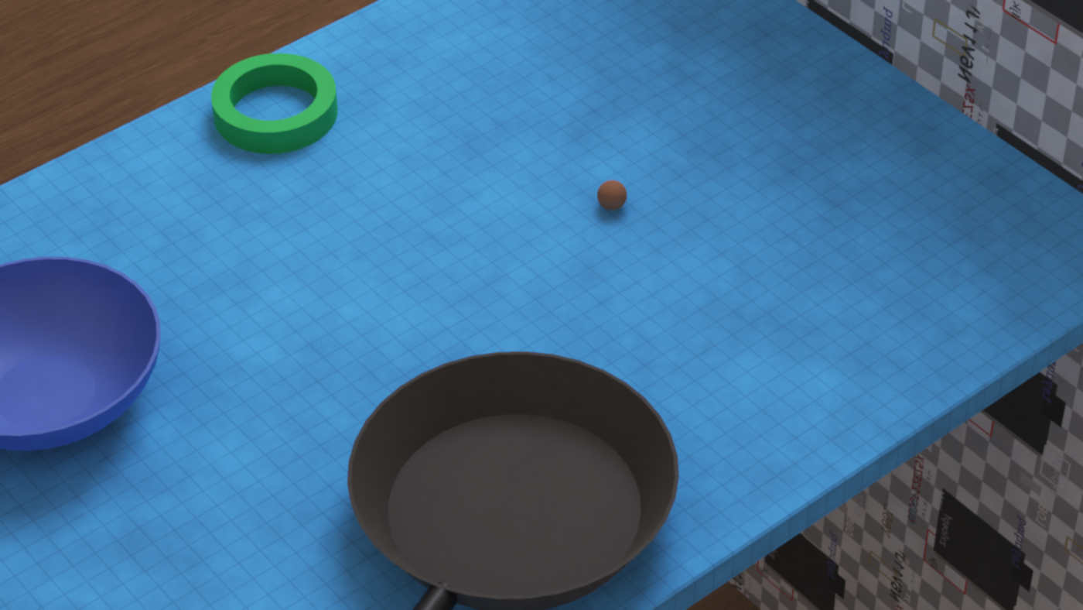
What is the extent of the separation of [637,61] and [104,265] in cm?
53.4

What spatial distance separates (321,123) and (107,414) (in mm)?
397

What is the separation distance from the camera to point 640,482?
1816mm

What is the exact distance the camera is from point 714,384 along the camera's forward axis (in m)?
1.899

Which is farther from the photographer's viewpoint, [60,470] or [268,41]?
[268,41]

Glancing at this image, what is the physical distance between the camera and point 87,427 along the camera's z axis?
1811 millimetres

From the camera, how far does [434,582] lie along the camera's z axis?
5.592ft

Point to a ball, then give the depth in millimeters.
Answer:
[612, 195], 2026 millimeters

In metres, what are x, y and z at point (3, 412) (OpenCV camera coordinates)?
(-0.412, 0.083, 1.883)

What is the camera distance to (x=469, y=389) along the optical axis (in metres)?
1.864

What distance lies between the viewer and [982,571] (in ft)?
7.989

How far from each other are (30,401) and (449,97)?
481 mm

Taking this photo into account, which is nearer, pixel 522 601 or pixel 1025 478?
pixel 522 601

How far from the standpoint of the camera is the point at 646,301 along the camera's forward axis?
196.6cm

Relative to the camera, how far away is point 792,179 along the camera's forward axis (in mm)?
2069

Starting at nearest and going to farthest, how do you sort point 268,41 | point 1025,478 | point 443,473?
point 443,473 < point 1025,478 < point 268,41

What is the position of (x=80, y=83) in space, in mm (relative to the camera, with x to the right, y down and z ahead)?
(-667, -320, 3556)

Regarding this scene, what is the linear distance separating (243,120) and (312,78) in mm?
80
